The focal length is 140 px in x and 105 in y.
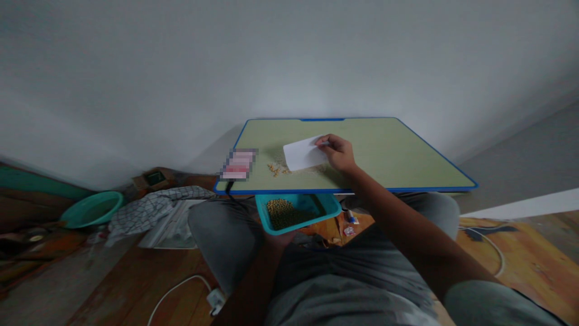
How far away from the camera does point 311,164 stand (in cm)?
38.0

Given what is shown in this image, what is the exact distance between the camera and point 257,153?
438 mm

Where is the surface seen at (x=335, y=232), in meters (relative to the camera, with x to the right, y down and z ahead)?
(0.243, 0.553, 0.856)

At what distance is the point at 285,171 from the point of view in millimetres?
376

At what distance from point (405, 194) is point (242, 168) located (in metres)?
0.523

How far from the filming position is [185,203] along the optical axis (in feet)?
2.848

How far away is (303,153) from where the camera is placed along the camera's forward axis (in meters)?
0.366

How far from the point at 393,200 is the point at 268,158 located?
0.320 m

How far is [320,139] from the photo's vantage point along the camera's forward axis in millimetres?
337

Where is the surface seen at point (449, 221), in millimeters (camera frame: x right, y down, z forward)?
(402, 201, 373)

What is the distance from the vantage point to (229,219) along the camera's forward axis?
42.0 centimetres

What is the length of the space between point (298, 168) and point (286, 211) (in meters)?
0.174

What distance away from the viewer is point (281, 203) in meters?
0.428

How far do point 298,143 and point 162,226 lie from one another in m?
0.989

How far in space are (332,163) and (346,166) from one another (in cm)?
3.0

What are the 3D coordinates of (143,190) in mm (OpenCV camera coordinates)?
(-996, 235, 939)

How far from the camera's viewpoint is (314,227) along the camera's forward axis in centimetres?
88.4

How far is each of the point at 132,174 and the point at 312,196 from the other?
4.253 feet
